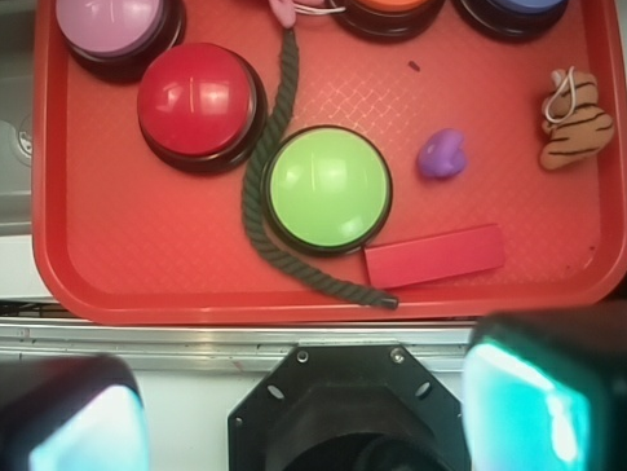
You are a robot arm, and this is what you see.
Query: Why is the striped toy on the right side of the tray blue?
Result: It's not blue; it's orange-brown with dark stripes.
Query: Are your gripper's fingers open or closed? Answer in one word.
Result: Open
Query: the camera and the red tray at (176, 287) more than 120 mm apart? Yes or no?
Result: yes
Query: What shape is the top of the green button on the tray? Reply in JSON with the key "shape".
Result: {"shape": "round"}
